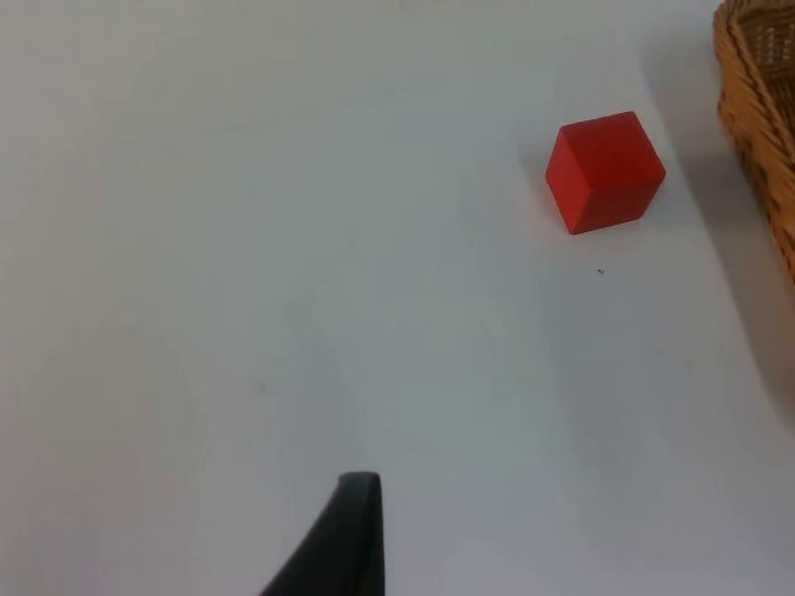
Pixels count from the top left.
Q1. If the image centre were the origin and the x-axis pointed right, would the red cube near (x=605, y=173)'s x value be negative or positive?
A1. positive

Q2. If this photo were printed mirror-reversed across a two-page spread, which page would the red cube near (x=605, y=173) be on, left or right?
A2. left

